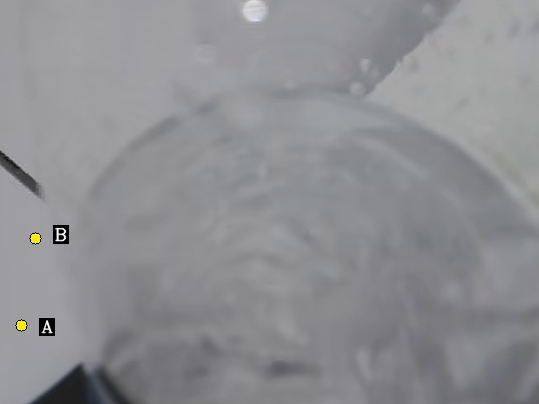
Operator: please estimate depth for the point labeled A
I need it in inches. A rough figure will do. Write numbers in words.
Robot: seventeen inches
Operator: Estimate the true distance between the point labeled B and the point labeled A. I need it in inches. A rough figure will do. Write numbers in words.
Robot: three inches
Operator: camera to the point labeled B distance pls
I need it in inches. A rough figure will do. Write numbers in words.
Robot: seventeen inches
